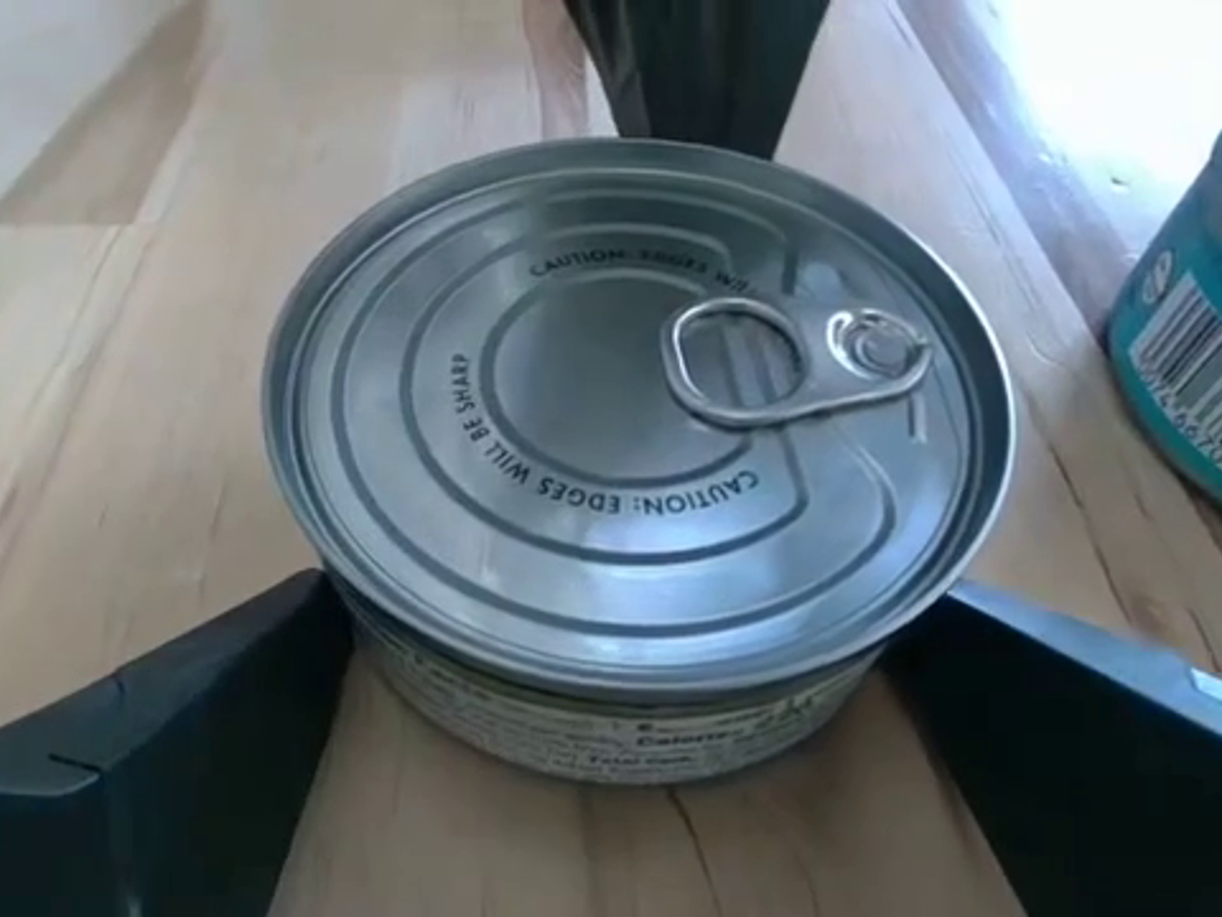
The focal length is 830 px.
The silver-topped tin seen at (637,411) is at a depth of 88mm.
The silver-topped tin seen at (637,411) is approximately 77mm in width.
